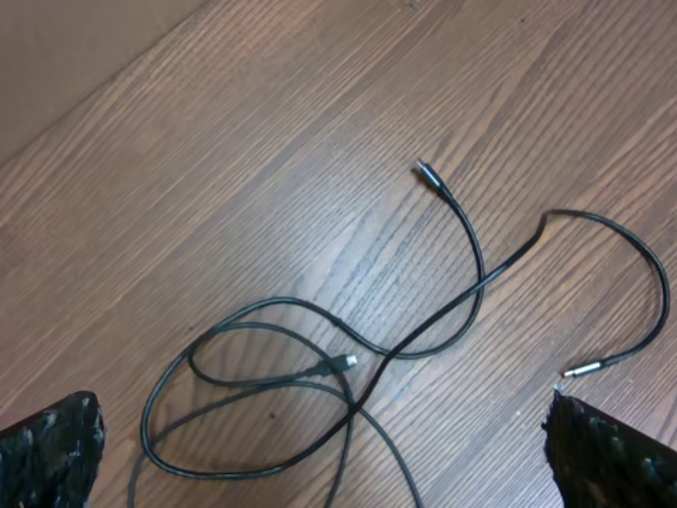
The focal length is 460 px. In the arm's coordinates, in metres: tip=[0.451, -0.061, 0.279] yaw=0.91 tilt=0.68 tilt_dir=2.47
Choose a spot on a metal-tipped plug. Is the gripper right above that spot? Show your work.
Metal-tipped plug: pixel (426, 170)
Where the gripper would land: (324, 372)
Gap right in the picture: about 0.089 m
Gap up in the picture: about 0.173 m
Picture right, in the arm's axes = (cos(yaw), sin(yaw)) = (cos(0.91), sin(0.91)) = (0.614, 0.790)
Picture up, in the arm's axes = (-sin(yaw), cos(yaw)) = (-0.790, 0.614)
Move = gap right * picture right + gap up * picture up = 0.089 * (0.614, 0.790) + 0.173 * (-0.790, 0.614) = (-0.082, 0.177) m
Goal = tip + move = (0.451, -0.061) + (-0.082, 0.177) = (0.369, 0.116) m
Distance to move = sqrt((-0.082)^2 + 0.177^2) = 0.195 m
Lined up (within 0.02 m)? 0.195 >= 0.02, so no
